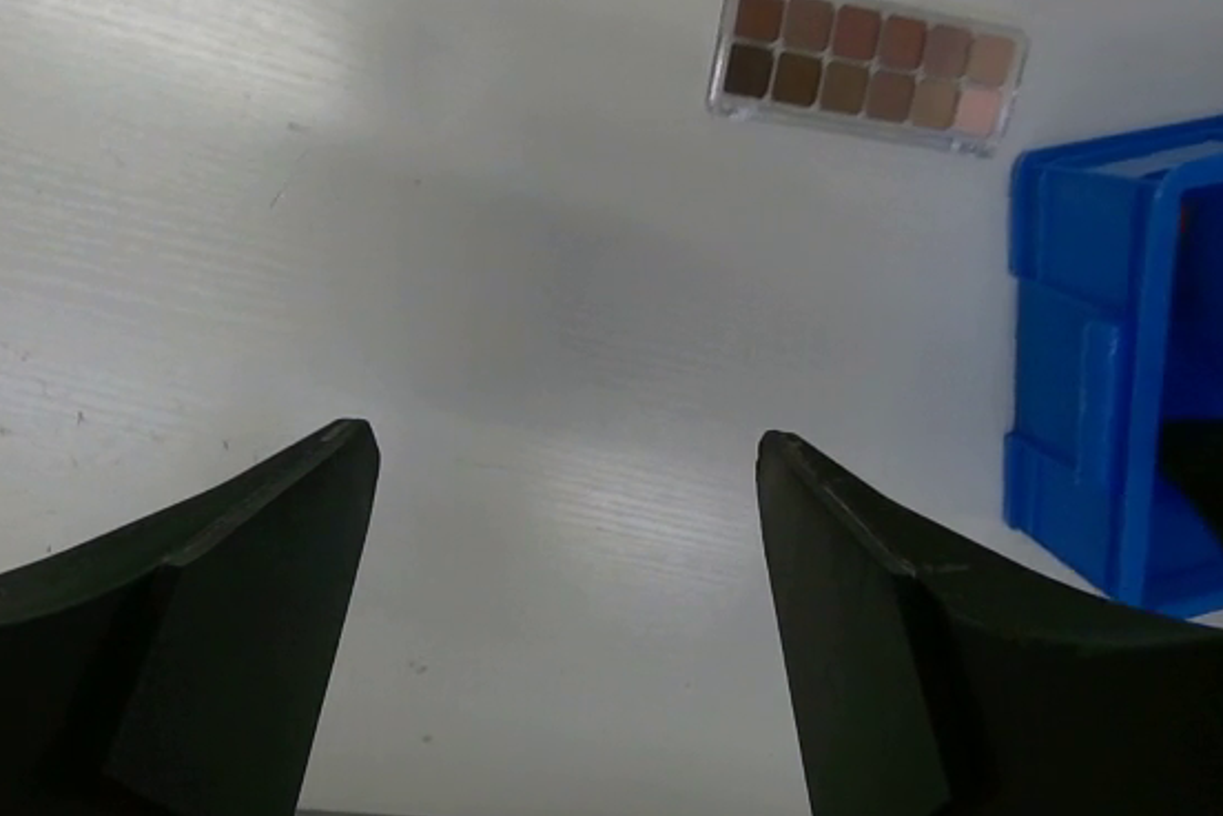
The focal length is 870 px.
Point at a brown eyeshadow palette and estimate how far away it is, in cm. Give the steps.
Pixel: (834, 60)
Endpoints: (858, 132), (879, 1)
Size in the image = √((879 − 858)² + (132 − 1)²) = 133 px
Real size ≈ 5.0 cm
Distance = focal length × real size / size in the image = 870 × 5.0 / 133 = 32.7 cm
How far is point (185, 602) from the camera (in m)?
0.083
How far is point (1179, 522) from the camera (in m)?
0.408
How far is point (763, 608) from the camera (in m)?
0.418
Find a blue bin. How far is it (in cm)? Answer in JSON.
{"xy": [1155, 240], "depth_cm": 31.1}
